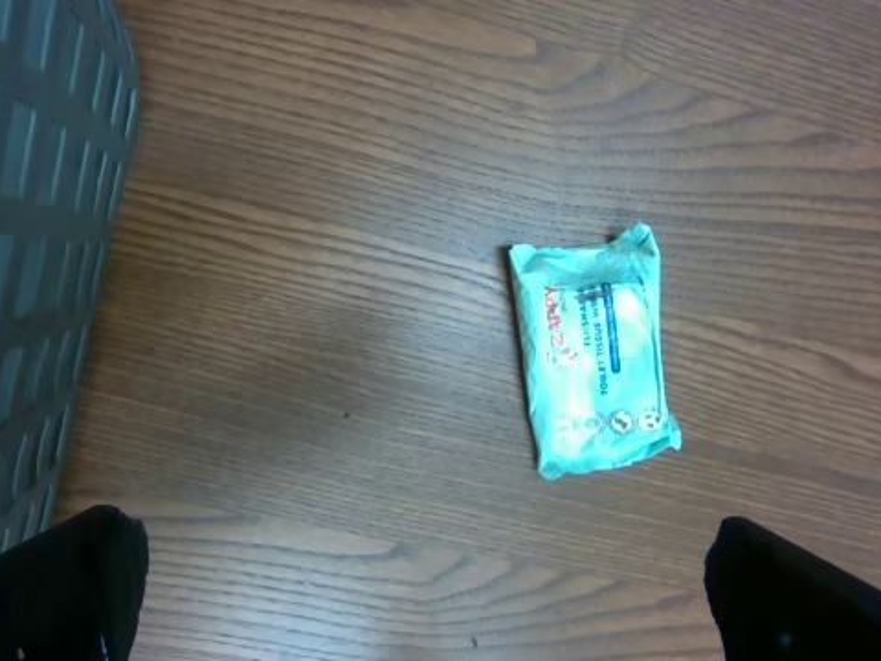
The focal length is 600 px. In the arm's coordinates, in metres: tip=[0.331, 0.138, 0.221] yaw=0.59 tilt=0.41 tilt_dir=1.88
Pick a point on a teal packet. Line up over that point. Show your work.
Teal packet: at (588, 287)
Where the gripper would land: (369, 366)
Offset right in the image ~ 0.112 m
Offset up in the image ~ 0.044 m
Image right, in the arm's axes = (cos(yaw), sin(yaw)) = (cos(0.59), sin(0.59)) = (0.831, 0.556)
Image up, in the arm's axes = (-sin(yaw), cos(yaw)) = (-0.556, 0.831)
Move = offset right * image right + offset up * image up = 0.112 * (0.831, 0.556) + 0.044 * (-0.556, 0.831) = (0.069, 0.099) m
New position = tip + move = (0.331, 0.138) + (0.069, 0.099) = (0.400, 0.237) m
Length of the move = sqrt(0.069**2 + 0.099**2) = 0.121 m
Lined up to begin with (within 0.02 m)? 0.121 >= 0.02, so no
